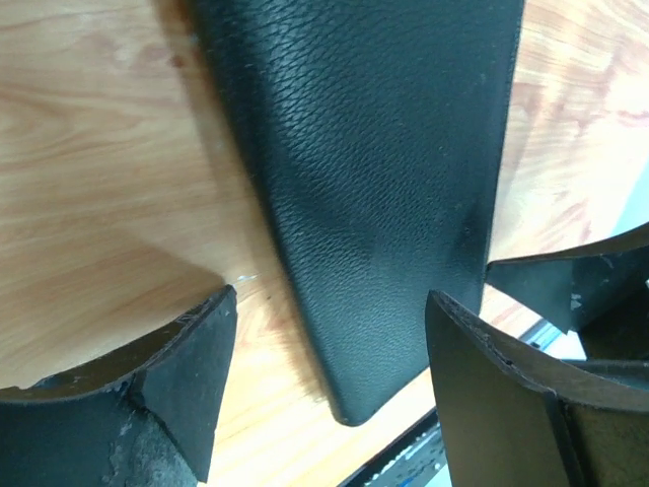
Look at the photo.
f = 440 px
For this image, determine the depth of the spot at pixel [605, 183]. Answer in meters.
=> 0.480 meters
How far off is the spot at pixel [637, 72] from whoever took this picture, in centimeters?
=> 38.0 centimeters
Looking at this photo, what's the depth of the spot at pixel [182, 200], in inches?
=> 4.9 inches
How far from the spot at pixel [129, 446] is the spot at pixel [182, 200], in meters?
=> 0.071 meters
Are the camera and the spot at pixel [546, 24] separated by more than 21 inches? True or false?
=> false
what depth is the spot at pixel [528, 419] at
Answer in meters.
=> 0.070 meters
